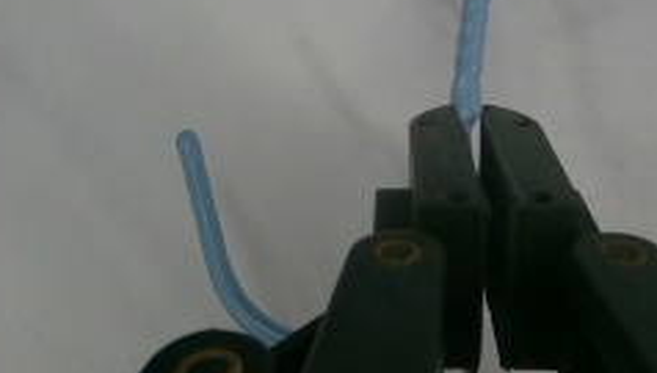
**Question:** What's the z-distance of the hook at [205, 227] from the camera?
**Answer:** 6.9 inches

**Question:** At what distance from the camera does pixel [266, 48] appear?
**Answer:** 6.8 inches

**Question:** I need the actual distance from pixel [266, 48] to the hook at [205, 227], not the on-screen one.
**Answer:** 2.1 inches

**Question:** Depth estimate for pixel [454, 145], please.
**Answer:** 3.6 inches

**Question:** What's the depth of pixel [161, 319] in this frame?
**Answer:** 7.0 inches

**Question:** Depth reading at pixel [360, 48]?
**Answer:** 6.5 inches

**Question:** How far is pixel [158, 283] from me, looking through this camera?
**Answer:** 7.0 inches

